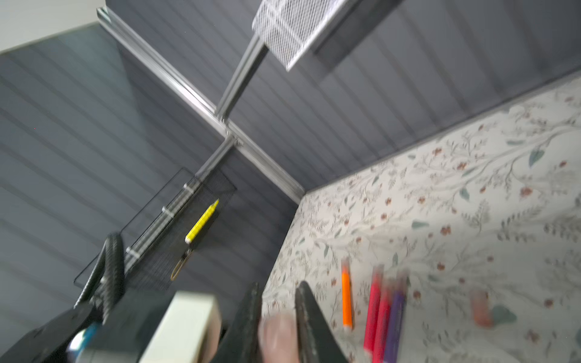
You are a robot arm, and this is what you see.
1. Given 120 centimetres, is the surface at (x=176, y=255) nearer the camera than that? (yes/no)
yes
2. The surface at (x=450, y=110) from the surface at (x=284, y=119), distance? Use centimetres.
Estimated: 44.1 centimetres.
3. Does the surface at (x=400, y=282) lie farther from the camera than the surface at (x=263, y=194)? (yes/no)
no
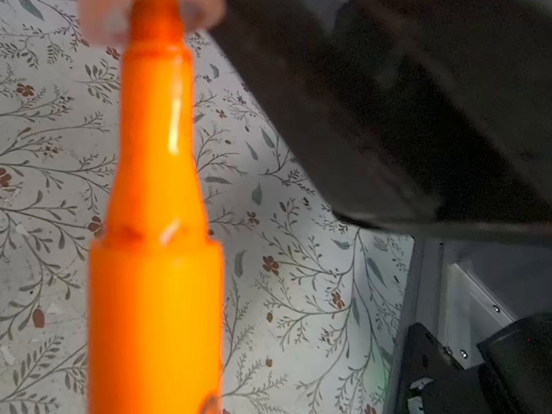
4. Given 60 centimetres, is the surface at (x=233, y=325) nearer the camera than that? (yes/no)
yes
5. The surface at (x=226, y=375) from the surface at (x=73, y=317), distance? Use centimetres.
Estimated: 11.3 centimetres.
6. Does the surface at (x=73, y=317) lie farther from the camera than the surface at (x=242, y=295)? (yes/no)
no
